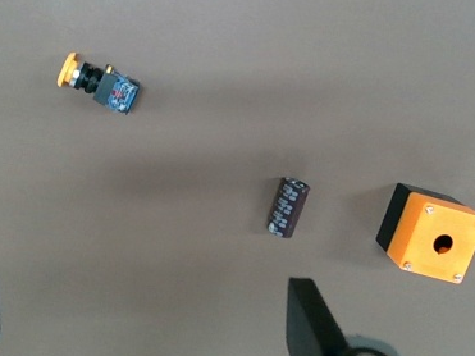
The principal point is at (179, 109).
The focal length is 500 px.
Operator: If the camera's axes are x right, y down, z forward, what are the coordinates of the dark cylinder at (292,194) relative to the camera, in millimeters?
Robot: 122, 92, 538
